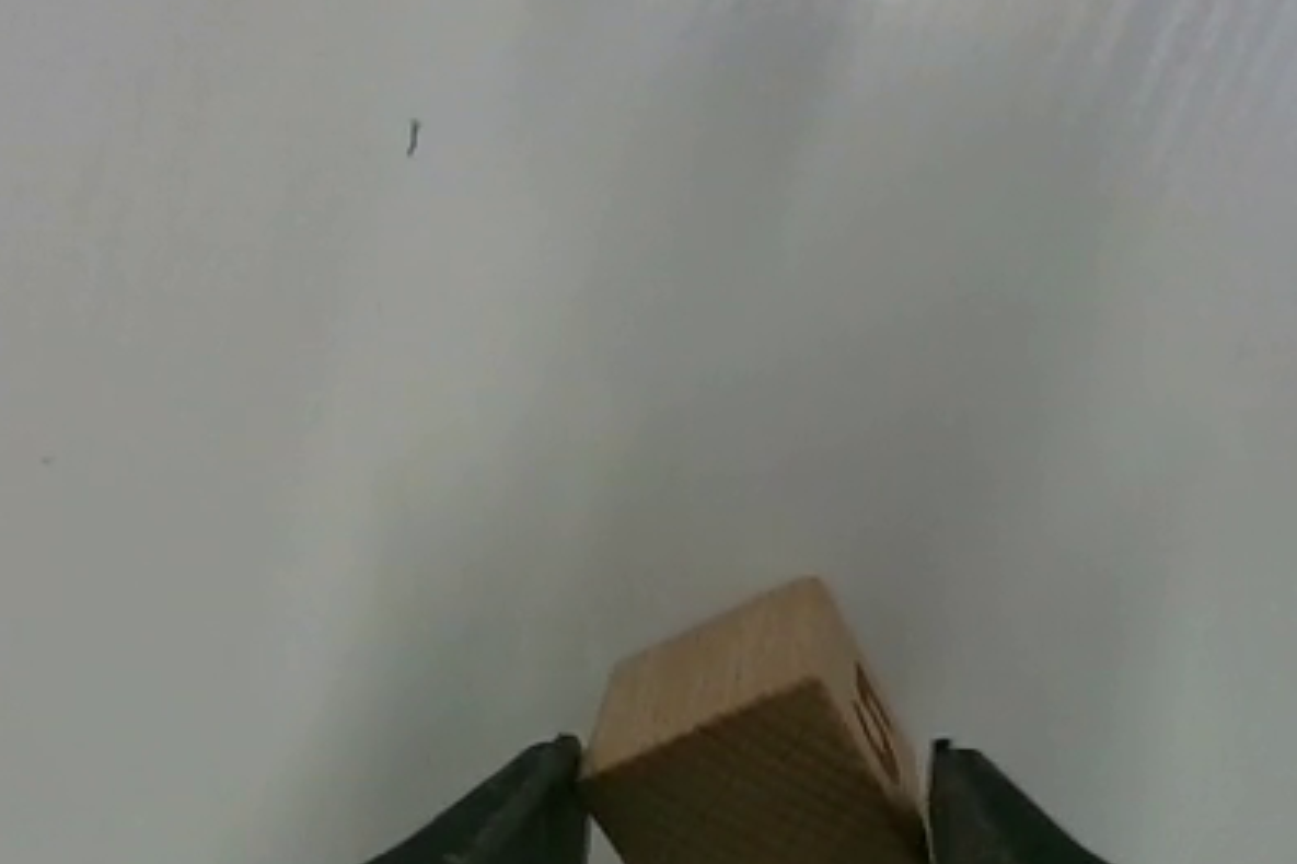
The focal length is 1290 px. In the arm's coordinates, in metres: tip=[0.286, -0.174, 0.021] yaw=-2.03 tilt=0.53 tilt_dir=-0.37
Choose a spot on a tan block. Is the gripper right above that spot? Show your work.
Tan block: pixel (750, 780)
Where the gripper would land: (752, 778)
Error right in the picture ~ 0.001 m
Error up in the picture ~ 0.006 m
Picture right, in the arm's axes = (cos(yaw), sin(yaw)) = (cos(-2.03), sin(-2.03)) = (-0.443, -0.896)
Picture up, in the arm's axes = (-sin(yaw), cos(yaw)) = (0.896, -0.443)
Move = error right * picture right + error up * picture up = 0.001 * (-0.443, -0.896) + 0.006 * (0.896, -0.443) = (0.005, -0.004) m
Goal = tip + move = (0.286, -0.174) + (0.005, -0.004) = (0.291, -0.178) m
Distance to move = sqrt(0.005**2 + (-0.004)**2) = 0.006 m
Lined up (within 0.02 m)? 0.006 < 0.02, so yes
